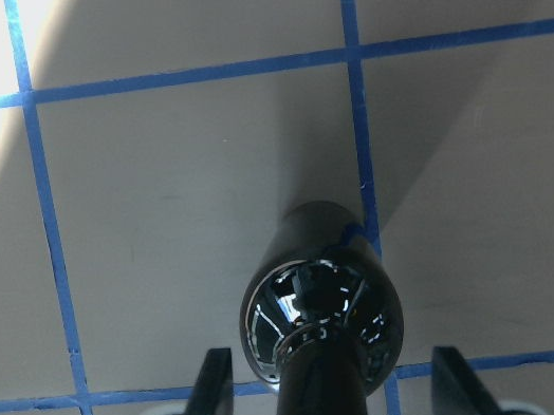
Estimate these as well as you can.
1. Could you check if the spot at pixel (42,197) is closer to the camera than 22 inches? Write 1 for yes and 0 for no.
1
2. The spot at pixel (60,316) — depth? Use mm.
Close to 388 millimeters.
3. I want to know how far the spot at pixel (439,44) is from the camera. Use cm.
Depth: 33.1 centimeters.
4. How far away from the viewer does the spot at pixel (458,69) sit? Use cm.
The spot at pixel (458,69) sits about 33.3 centimeters away.
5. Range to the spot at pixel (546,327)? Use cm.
Looks like 35.7 centimeters.
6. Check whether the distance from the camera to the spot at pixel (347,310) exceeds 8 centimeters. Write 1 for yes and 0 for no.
1
